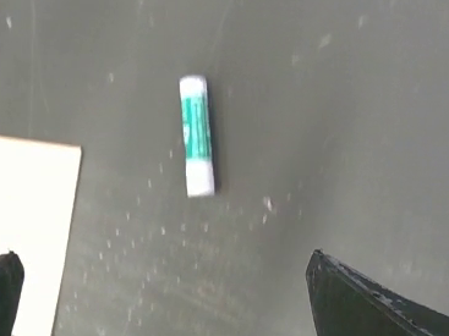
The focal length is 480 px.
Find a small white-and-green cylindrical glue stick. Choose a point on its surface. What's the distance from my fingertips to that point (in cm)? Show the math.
Where the fingertips would meet: at (165, 264), depth ≈ 14.9 cm
Small white-and-green cylindrical glue stick: at (200, 180), depth ≈ 34.0 cm
Ahead = object depth − fingertip depth = 34.0 − 14.9 = 19.1 cm
Right of the fingertips ≈ 2.0 cm
Down from the fingertips ≈ -3.4 cm
Straight-line distance = √(ahead² + right² + down²) = √(19.1² + 2.0² + (-3.4)²) = 19.5 cm
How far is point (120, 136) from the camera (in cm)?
37.8
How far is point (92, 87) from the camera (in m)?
0.388
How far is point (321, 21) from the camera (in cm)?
33.8
